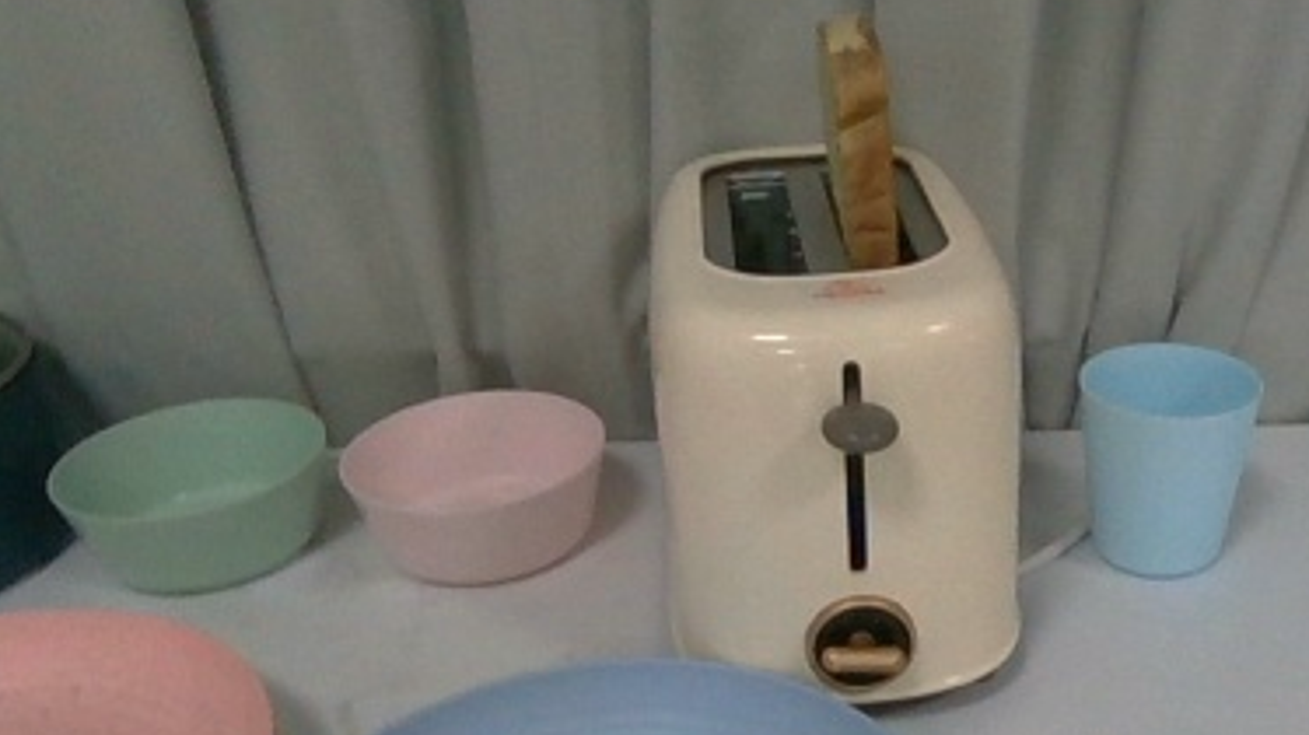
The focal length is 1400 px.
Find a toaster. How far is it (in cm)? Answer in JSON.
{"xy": [841, 407], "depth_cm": 44.9}
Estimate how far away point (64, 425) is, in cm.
69.2
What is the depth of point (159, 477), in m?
0.656
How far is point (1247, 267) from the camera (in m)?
0.645
